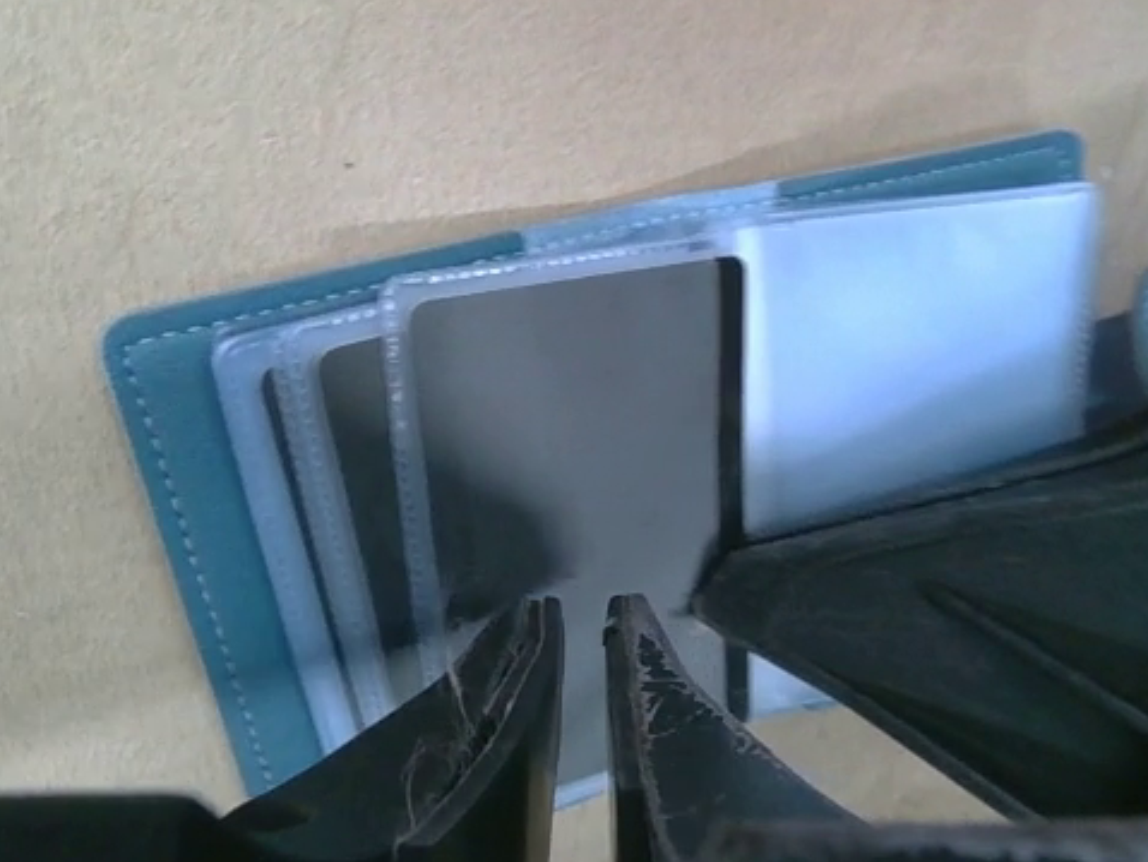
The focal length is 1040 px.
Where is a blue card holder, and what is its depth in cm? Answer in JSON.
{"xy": [157, 344], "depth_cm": 13.3}
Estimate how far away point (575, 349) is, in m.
0.156
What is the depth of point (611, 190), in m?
0.157
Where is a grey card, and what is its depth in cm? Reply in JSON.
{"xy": [558, 356], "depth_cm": 15.5}
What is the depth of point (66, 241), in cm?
12.5
